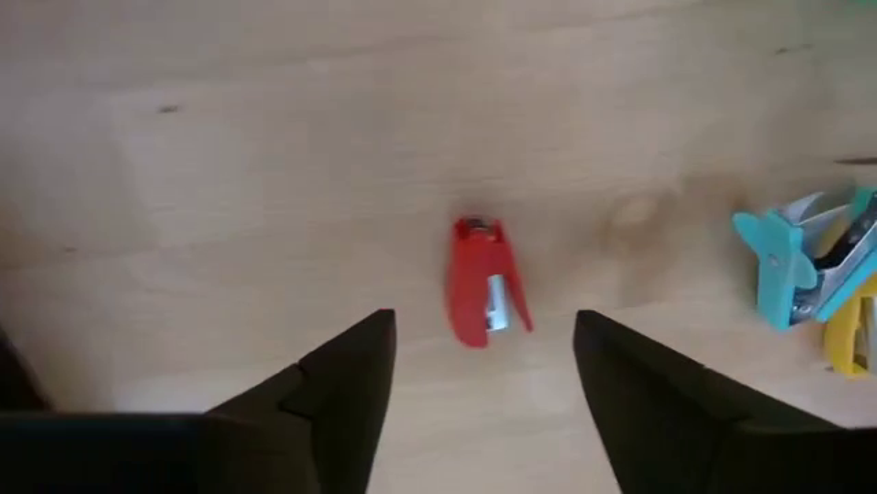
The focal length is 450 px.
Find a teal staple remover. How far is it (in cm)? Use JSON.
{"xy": [814, 266], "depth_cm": 14.1}
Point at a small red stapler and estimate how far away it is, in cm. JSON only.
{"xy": [483, 273], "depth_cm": 14.2}
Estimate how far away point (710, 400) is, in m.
0.063
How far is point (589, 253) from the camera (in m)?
0.153
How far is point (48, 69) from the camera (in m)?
0.114
